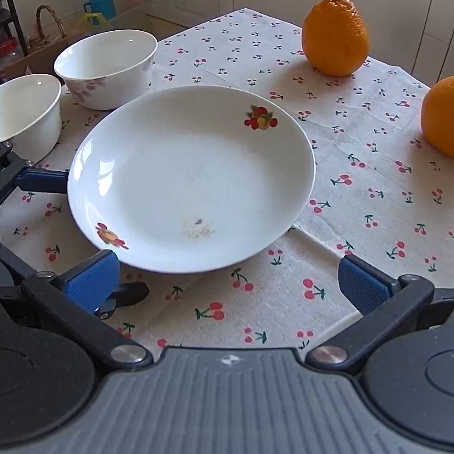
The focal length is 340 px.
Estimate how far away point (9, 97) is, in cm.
29.4
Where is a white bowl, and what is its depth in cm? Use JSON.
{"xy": [110, 80], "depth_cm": 28.6}
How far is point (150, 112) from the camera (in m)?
0.292
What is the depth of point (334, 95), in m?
0.350
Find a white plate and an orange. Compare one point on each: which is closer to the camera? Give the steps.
White plate: at (176, 185), depth ~ 26.6 cm
Orange: at (334, 30), depth ~ 32.8 cm
Compare the depths: 26.6 < 32.8
Closer to the camera: white plate
